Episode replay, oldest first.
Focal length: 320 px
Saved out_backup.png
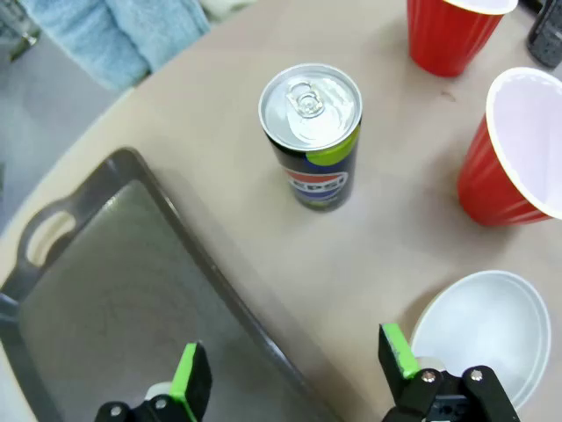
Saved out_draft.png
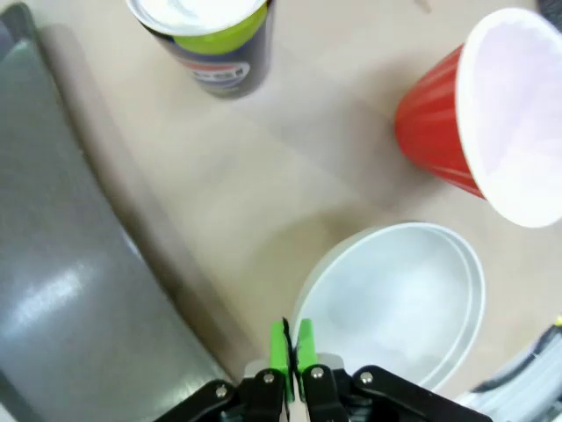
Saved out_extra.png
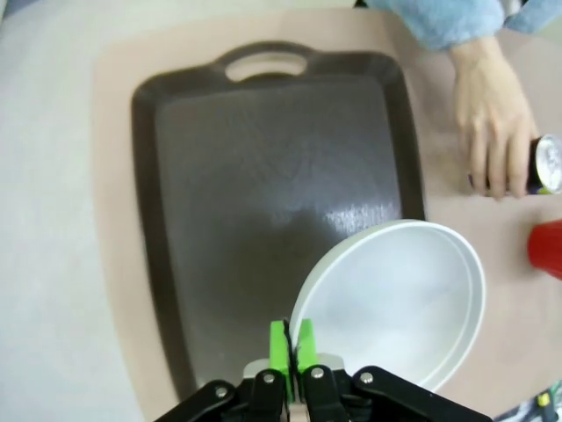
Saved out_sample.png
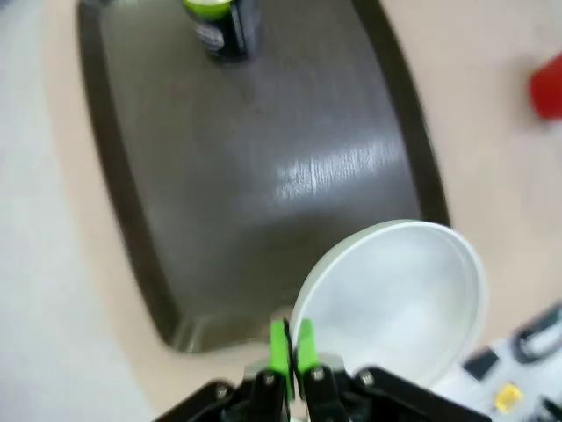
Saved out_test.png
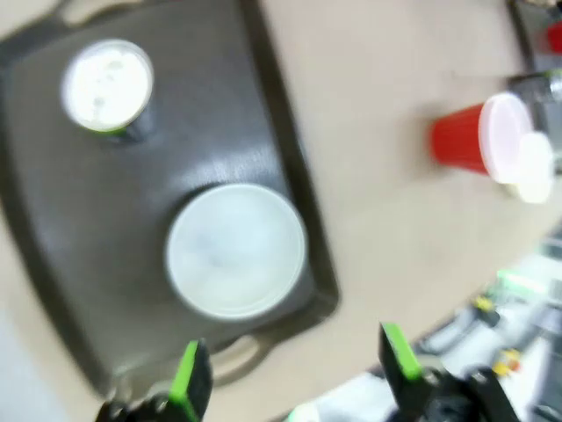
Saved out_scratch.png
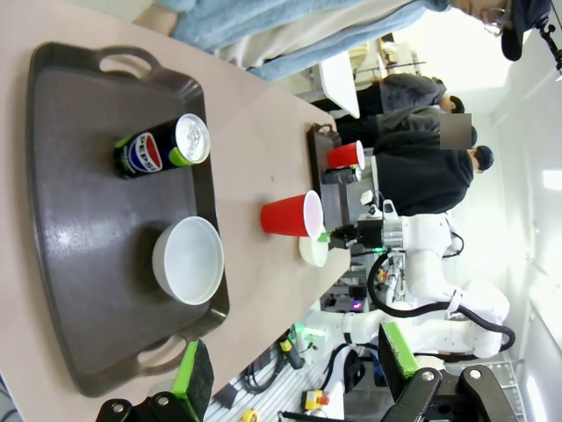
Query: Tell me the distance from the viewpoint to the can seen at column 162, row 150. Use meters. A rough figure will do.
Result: 0.32 metres
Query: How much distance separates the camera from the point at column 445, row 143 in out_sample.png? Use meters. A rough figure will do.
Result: 0.29 metres
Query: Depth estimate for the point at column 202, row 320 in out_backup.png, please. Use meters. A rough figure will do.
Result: 0.23 metres
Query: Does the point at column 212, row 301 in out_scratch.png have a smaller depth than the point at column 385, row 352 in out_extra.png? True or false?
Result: false
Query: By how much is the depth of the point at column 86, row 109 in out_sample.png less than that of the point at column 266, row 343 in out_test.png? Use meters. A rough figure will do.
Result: 0.11 metres
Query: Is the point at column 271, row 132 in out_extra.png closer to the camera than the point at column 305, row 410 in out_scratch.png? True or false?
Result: true
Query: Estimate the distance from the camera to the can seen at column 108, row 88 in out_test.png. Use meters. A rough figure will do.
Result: 0.13 metres
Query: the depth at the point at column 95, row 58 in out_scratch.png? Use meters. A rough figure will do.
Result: 0.31 metres
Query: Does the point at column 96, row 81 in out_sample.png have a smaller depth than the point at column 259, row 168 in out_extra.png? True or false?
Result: true
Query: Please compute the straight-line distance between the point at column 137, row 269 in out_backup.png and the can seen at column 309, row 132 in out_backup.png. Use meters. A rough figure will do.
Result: 0.18 metres
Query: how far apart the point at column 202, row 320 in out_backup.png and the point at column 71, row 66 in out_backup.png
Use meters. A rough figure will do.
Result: 1.73 metres
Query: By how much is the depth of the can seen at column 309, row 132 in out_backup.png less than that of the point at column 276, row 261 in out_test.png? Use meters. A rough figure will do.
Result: 0.17 metres
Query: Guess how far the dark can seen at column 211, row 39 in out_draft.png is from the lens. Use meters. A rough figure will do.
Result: 0.08 metres
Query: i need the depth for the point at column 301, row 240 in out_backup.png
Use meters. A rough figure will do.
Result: 0.24 metres
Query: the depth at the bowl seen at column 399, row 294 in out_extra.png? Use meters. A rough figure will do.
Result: 0.16 metres
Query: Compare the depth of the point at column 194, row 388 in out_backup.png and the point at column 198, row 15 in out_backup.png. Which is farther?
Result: the point at column 198, row 15 in out_backup.png
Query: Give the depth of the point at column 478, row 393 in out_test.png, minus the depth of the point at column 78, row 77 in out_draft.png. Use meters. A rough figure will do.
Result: -0.09 metres
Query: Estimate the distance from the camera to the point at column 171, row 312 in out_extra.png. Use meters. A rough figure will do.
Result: 0.31 metres
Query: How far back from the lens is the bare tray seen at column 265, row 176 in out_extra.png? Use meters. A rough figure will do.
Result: 0.32 metres
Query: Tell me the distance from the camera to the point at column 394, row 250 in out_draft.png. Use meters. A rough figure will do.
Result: 0.16 metres
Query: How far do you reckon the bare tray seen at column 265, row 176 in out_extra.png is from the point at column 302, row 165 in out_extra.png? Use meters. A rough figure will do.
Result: 0.04 metres
